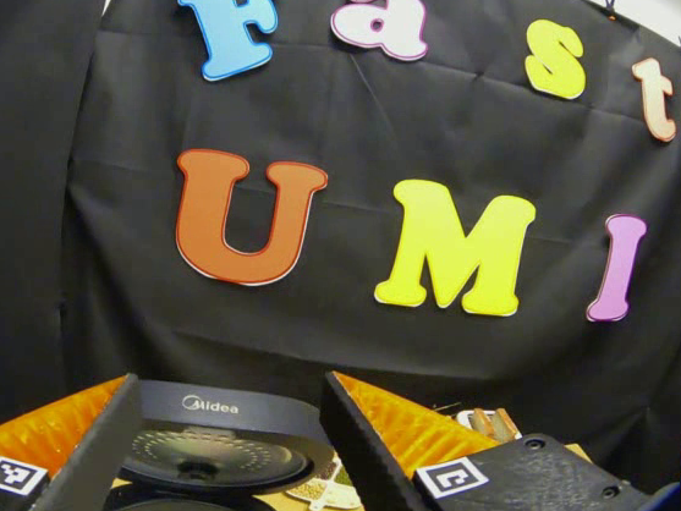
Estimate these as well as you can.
**Which is at less depth: point 98,93 or point 239,406?**
point 239,406

**Now find how far point 461,450 is from point 528,424.**
96.4 centimeters

**How far does the camera sit from point 528,424?**
82.5 centimeters

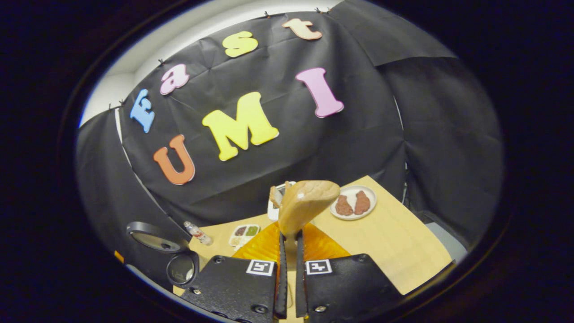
**Which is at less depth: the small bottle at 197,233 or point 176,213?**
the small bottle at 197,233

**Now find how far the small bottle at 197,233 is from point 298,67.**
113.6 centimeters

**How far does the camera sit from point 296,229?**
10.2 centimeters

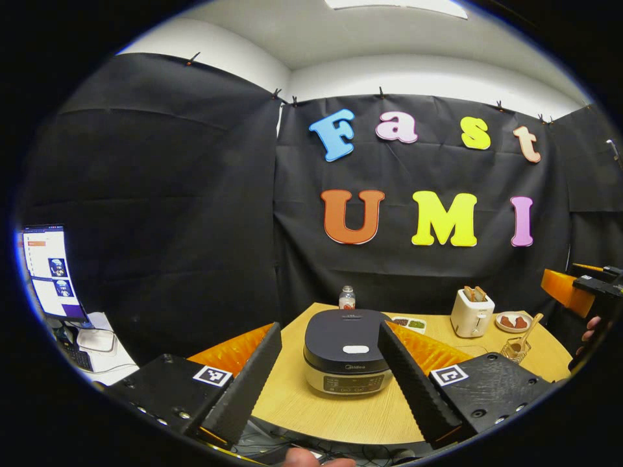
**Which is at less depth: the white toaster at 472,312 or point 363,158?**
the white toaster at 472,312

**Now find how far the rice cooker at 347,354 is from the white toaster at 472,312.**
50.0 centimeters

**How far does the camera sit from the divided dish at 408,322?**
67.8 centimeters

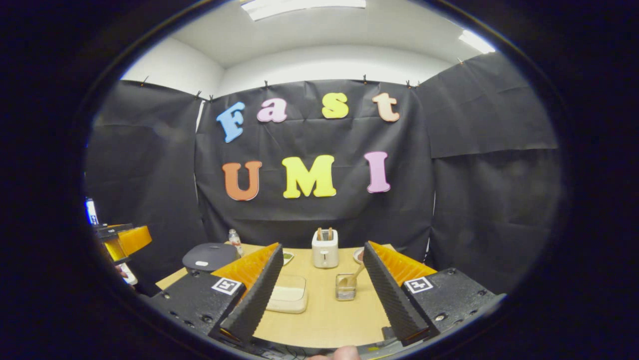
**Which is at less depth: point 302,119 or the chopstick holder at 344,293?**
the chopstick holder at 344,293

**Now find how far the chopstick holder at 344,293 is from point 375,128.**
117.2 centimeters

**How far does the camera sit from point 323,288?**
54.4 centimeters

